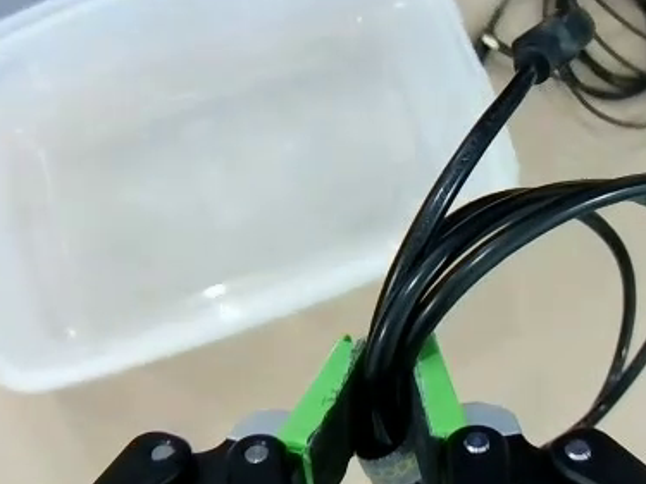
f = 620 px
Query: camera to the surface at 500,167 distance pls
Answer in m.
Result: 0.34
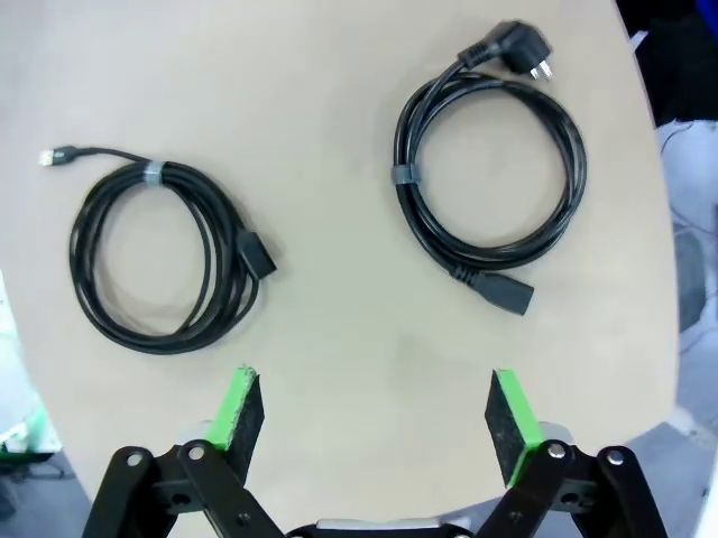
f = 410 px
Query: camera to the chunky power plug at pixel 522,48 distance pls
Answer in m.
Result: 0.23
